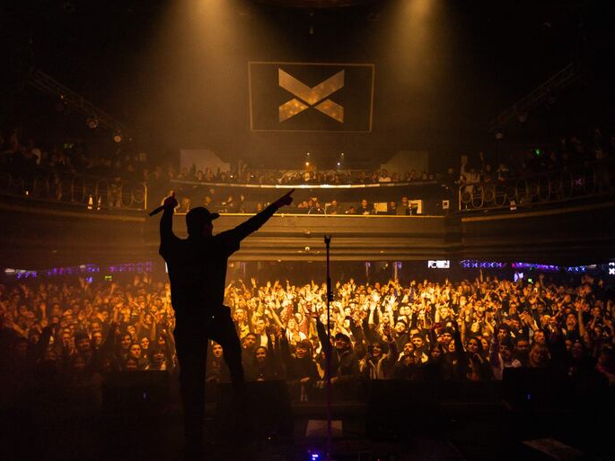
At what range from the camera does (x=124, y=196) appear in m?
11.2

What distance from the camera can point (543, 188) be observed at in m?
9.86

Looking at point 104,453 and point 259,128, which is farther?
point 259,128

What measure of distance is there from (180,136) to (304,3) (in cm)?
620

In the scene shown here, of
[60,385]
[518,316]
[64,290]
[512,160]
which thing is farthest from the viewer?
[512,160]

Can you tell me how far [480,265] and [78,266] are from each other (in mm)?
9179

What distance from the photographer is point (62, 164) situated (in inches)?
379

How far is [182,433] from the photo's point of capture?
10.2ft

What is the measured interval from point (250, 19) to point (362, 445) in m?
8.79

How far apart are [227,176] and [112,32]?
182 inches

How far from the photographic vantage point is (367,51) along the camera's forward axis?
1090 centimetres

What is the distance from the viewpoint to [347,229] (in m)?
11.8

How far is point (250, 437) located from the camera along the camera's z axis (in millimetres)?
2884

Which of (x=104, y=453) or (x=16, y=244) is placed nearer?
(x=104, y=453)

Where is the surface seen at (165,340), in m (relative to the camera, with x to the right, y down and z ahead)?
(-1.68, 1.30, 5.99)

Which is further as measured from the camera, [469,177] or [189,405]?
[469,177]

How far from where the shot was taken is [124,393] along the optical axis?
3238 millimetres

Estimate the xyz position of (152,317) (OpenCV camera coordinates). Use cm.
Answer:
(-227, 128, 739)

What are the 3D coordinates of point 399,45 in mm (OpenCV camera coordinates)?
(1967, -3943, 10745)

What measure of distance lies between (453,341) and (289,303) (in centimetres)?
366

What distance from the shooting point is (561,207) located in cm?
905

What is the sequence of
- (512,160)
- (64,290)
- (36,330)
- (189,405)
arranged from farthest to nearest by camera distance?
(512,160) → (64,290) → (36,330) → (189,405)

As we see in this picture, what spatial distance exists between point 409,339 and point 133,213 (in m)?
7.03
